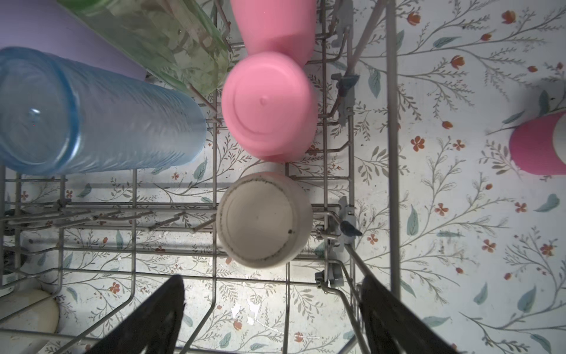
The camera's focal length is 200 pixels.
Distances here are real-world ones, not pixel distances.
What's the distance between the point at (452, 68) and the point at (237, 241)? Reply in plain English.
Best guess: 31.7 centimeters.
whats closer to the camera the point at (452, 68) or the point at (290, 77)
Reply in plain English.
The point at (290, 77).
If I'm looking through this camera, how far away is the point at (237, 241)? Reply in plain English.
Roughly 11.9 centimeters from the viewpoint.
